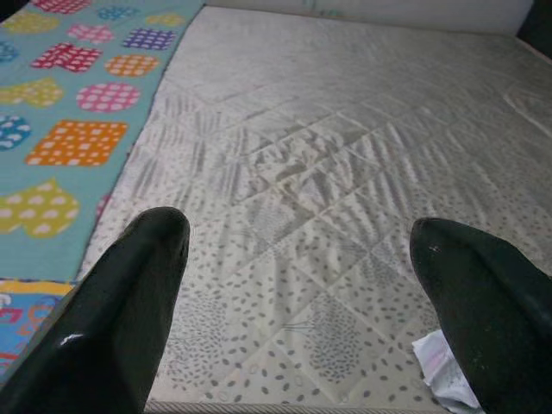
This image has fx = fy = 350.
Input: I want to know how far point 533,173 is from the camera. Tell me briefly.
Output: About 689 mm.
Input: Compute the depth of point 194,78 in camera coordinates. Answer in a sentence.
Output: That's 832 mm.
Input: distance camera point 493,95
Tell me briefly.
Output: About 939 mm.
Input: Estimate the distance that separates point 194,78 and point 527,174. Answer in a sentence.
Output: I'd say 740 mm.
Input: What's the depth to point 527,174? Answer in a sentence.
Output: Its depth is about 684 mm.
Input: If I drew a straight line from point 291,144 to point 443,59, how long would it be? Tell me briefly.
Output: Close to 729 mm.
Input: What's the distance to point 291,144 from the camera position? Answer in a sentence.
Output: The depth is 675 mm.
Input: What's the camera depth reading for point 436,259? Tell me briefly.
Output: About 88 mm from the camera.
